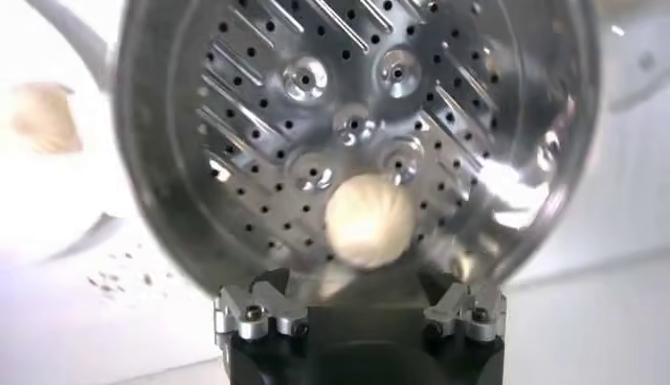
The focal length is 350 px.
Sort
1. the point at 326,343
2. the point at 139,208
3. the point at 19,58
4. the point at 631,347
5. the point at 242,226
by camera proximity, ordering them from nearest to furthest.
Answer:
the point at 326,343
the point at 139,208
the point at 242,226
the point at 19,58
the point at 631,347

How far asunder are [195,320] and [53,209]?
0.738 ft

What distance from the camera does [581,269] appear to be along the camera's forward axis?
0.55m

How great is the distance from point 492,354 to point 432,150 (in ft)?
0.60

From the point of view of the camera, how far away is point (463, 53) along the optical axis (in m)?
0.27

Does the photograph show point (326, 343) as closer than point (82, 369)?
Yes

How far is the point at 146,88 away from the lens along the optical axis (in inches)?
8.41

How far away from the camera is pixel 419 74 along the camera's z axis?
271mm

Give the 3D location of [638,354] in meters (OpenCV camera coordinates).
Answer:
(0.424, 0.223, 0.489)

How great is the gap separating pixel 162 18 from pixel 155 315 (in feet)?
1.36

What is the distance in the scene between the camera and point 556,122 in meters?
0.25

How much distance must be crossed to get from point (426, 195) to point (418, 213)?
18 millimetres

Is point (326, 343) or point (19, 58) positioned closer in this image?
point (326, 343)

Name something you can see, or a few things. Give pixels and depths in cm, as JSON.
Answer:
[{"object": "steel steamer", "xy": [263, 136], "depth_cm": 27.7}]

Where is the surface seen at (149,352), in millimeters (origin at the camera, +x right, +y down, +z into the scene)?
(-275, 225, 498)

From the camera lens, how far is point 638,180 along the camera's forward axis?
0.51m

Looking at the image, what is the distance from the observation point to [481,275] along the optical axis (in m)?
0.27

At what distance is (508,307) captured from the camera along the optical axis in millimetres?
522
